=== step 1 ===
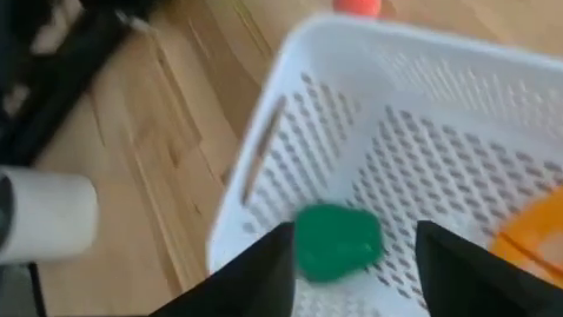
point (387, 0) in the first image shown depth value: 25 centimeters
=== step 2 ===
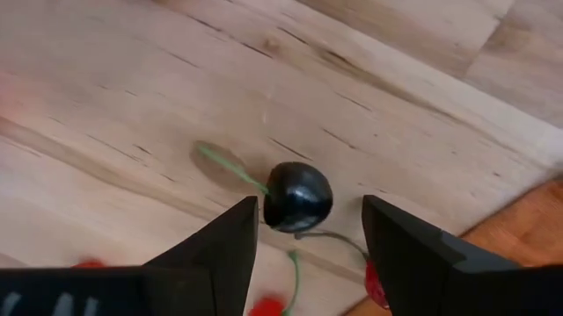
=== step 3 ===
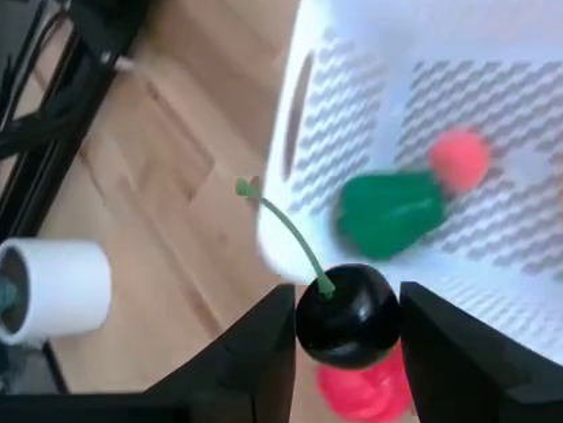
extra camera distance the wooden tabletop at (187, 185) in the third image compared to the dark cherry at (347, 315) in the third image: 28 centimeters
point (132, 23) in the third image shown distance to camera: 42 centimeters
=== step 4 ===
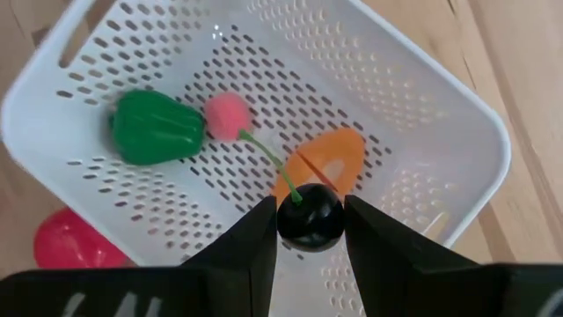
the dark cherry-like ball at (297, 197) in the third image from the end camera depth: 10 centimeters
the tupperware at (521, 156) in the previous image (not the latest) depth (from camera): 22 centimeters
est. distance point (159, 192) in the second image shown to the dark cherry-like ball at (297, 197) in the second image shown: 7 centimeters
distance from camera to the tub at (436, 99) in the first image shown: 21 centimeters
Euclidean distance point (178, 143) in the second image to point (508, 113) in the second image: 12 centimeters
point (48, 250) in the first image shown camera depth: 41 centimeters
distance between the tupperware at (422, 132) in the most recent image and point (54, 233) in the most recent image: 23 centimeters
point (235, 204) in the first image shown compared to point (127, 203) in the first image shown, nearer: Point (235, 204) in the first image shown
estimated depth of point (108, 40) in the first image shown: 44 centimeters
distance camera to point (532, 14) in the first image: 20 centimeters
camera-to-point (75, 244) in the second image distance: 15 centimeters
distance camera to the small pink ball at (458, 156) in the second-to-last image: 22 centimeters
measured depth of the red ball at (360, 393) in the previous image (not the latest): 23 centimeters
